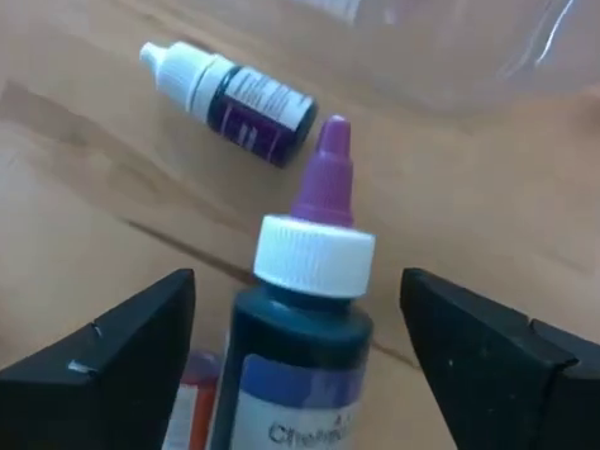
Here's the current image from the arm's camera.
Determine the physical width of the white cap at (314, 255). [mm] A rough figure will do.
Answer: 15
Determine the physical width of the bottle at (247, 105). [mm] A rough figure will do.
Answer: 16
How long is the white cap at (314, 255), measured along its longest visible side (mm)? A rough figure will do.
Answer: 25
Can you tell how far the bottle at (247, 105) is from the camera (mm)? A rough figure will do.
Answer: 99
